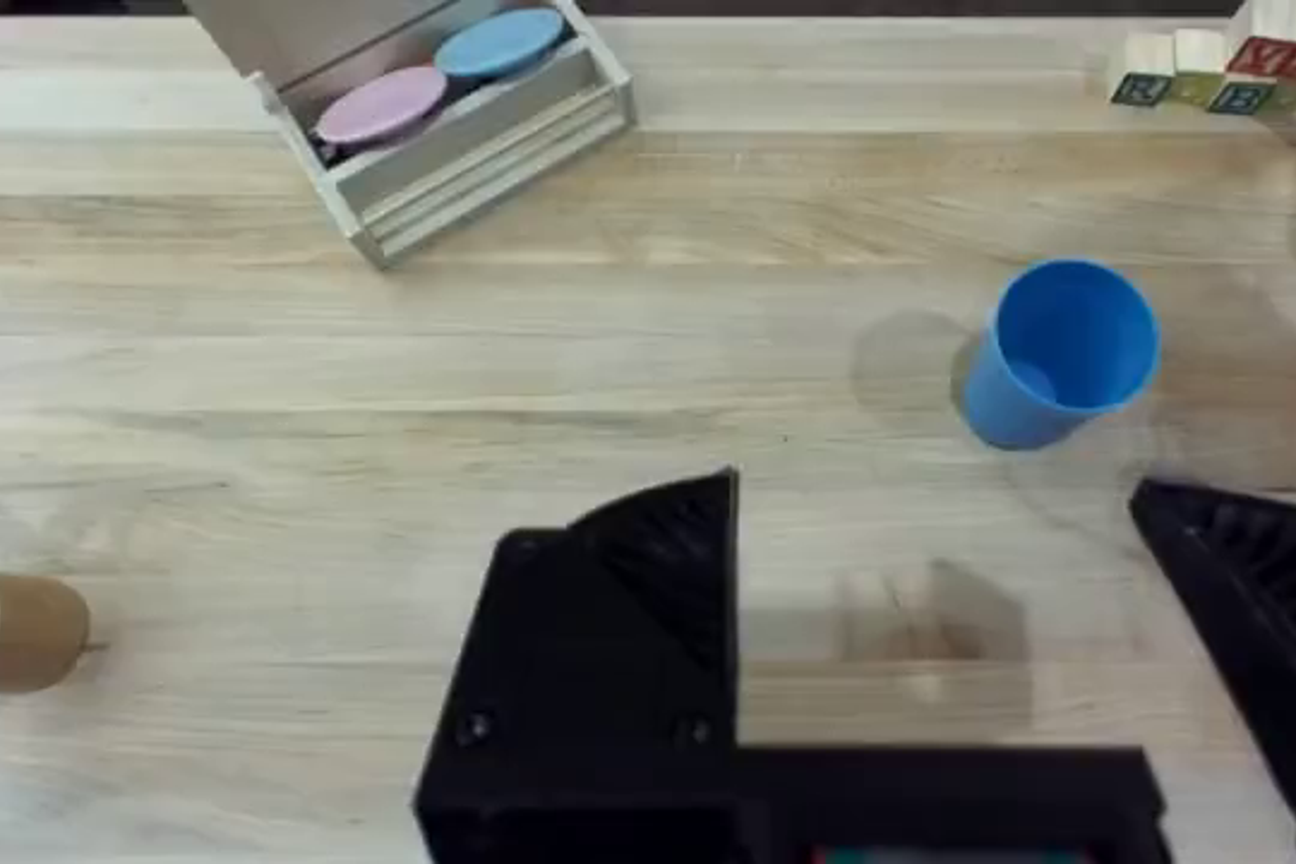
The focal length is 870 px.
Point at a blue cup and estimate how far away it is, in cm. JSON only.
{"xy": [1064, 356], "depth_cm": 47.5}
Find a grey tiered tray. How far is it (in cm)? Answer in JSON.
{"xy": [438, 109], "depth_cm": 56.2}
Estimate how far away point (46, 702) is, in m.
0.482
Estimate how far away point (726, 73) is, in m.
0.566
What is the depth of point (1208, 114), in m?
0.550
